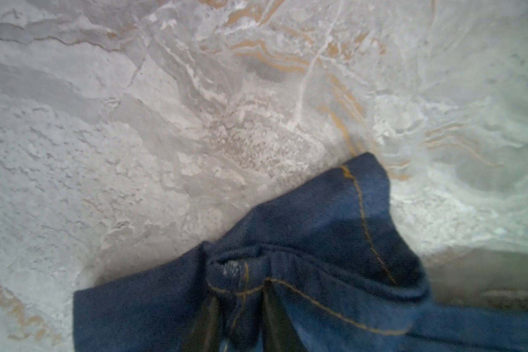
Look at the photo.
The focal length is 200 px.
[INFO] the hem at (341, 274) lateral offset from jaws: right 1.8 inches
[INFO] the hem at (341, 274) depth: 3.5 inches
